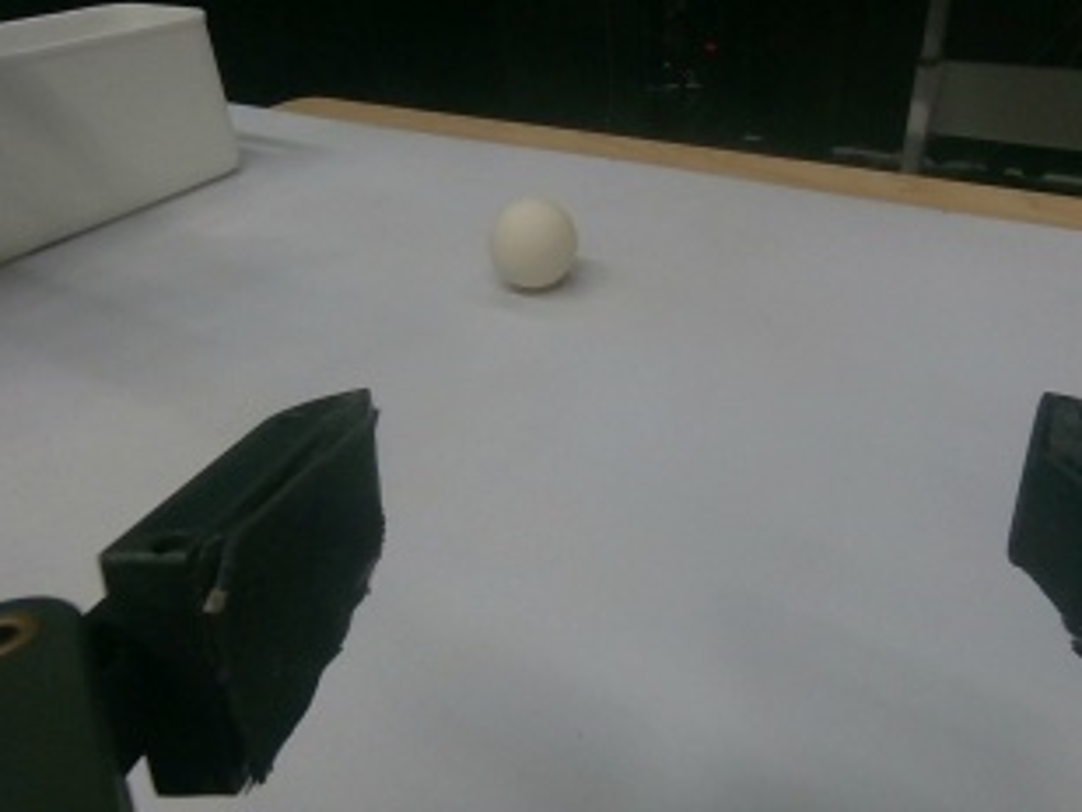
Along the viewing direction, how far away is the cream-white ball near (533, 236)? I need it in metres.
That's 0.320 metres.
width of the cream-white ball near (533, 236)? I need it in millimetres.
I'd say 36 millimetres.
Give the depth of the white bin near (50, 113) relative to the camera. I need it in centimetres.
Looks like 38.5 centimetres.
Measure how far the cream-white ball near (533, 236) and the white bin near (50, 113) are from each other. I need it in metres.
0.274 metres
